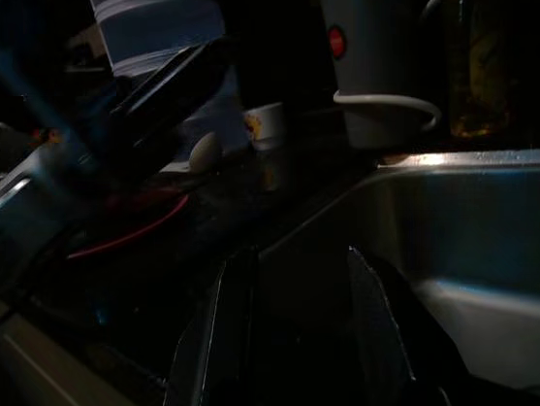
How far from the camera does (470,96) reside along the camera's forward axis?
474 mm

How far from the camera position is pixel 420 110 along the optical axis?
0.522m

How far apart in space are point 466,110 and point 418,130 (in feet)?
0.236

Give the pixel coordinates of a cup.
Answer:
(269, 122)

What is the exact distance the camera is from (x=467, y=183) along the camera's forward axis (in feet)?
1.524

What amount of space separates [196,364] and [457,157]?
18.91 inches

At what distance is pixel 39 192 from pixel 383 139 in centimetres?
42.9

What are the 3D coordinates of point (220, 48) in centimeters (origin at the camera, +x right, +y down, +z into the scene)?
(-3.0, -9.4, 23.7)

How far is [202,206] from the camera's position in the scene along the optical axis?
0.487 meters

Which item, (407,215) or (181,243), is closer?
(181,243)

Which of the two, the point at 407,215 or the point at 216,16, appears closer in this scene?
the point at 407,215

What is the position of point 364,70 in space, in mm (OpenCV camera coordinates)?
(124, -175, 512)

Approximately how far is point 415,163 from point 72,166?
0.406 meters

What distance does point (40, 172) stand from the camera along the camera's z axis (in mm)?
259

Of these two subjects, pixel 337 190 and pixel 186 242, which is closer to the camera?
pixel 186 242

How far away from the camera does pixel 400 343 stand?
2.85 inches

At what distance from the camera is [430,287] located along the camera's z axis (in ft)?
1.745

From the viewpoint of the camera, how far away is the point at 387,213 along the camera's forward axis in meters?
0.520
